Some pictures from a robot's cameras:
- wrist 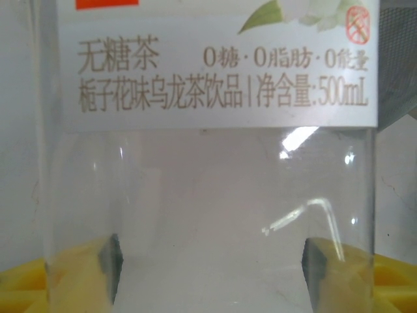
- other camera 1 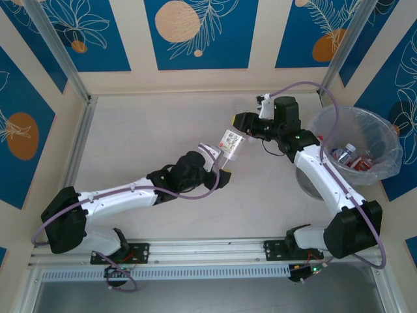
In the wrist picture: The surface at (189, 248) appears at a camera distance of 261 mm.
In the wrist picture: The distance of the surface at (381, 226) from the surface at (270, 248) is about 161 mm.
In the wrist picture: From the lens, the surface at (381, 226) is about 325 mm away.
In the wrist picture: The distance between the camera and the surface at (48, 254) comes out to 229 mm.
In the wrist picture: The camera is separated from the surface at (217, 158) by 326 mm.
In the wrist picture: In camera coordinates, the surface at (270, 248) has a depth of 279 mm.
